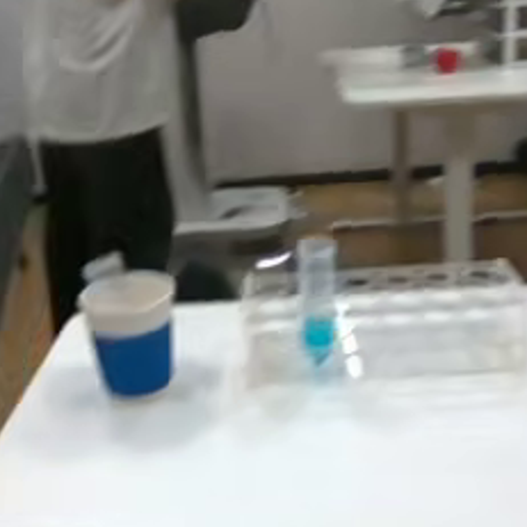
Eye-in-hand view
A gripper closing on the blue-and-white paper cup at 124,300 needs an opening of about 6.2 centimeters.
